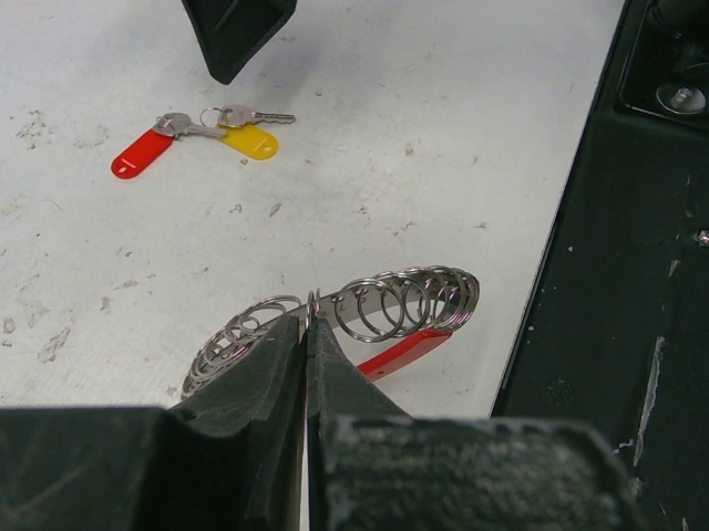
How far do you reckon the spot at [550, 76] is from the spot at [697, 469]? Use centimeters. 26.0 cm
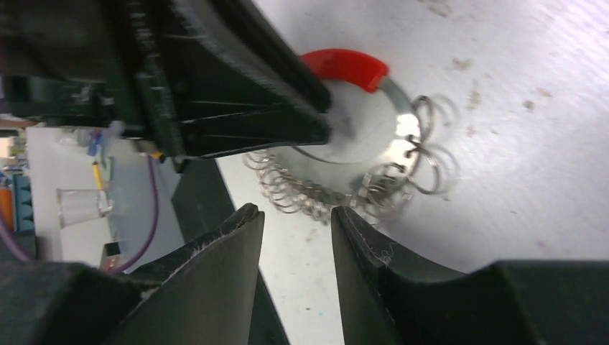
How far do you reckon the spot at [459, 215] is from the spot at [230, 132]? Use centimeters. 11.8 cm
